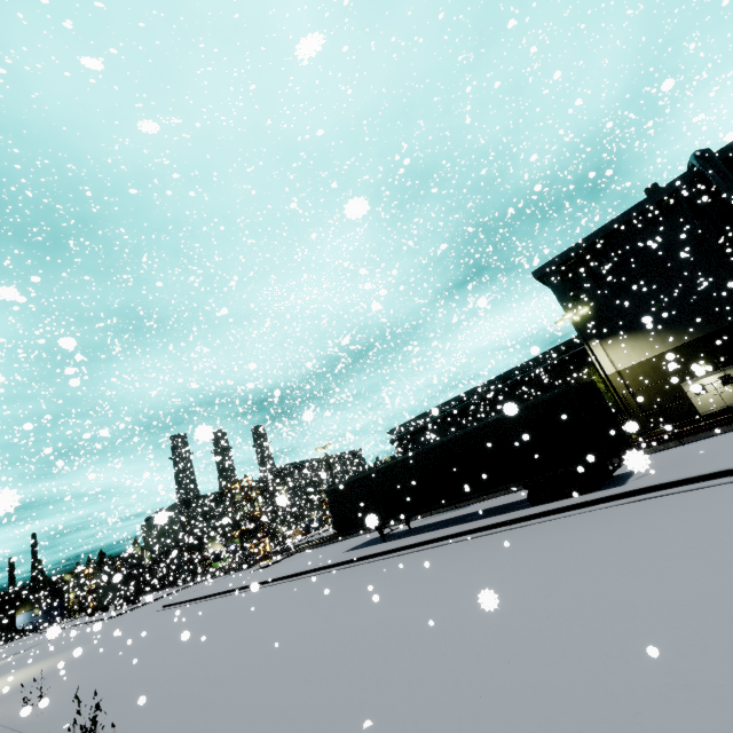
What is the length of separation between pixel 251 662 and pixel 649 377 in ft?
103

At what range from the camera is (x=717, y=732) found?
2920 mm

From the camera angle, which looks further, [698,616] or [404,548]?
[404,548]

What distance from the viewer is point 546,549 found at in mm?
9234

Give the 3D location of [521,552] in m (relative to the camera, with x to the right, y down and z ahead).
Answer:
(4.11, 4.92, 9.70)

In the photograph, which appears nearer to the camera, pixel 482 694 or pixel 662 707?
pixel 662 707

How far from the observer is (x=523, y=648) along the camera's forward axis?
5.12 m

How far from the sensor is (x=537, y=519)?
12.6 metres

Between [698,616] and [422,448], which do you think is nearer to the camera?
[698,616]

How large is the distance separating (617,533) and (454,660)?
17.9 feet

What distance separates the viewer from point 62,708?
1088cm

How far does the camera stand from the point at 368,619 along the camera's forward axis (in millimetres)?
8852

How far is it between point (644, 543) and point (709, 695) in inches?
188

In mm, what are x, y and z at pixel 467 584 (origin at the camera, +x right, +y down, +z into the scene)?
(2407, 5181, 8703)

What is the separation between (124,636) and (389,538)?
57.1ft

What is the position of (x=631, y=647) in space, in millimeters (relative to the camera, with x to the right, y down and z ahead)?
(3114, 3303, 4305)

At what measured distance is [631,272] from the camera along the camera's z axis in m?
28.8

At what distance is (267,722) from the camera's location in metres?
5.68

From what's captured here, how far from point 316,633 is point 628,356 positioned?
99.0ft

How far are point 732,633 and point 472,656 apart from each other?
123 inches

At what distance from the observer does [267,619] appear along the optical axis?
12.8m

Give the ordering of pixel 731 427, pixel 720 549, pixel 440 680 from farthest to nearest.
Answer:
pixel 731 427 > pixel 720 549 > pixel 440 680

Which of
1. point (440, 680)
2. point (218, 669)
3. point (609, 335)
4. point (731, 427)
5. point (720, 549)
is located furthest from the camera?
point (609, 335)
